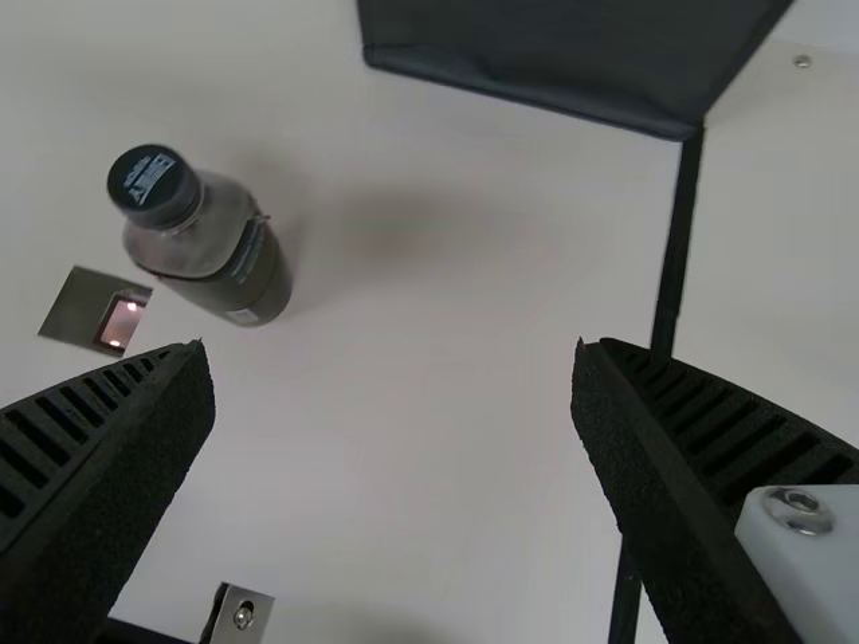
### After turning the image a quarter turn clockwise, would the narrow black strip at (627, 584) sit below or above the bottle at (197, 234)?
below

### Which side of the narrow black strip needs a block so the bottle at (197, 234) can't slide sideways into it, right or left, from the camera's view?
left

### Using top-left origin pixel coordinates, which of the narrow black strip or the bottle at (197, 234) has the minimum vertical coordinate?
the bottle

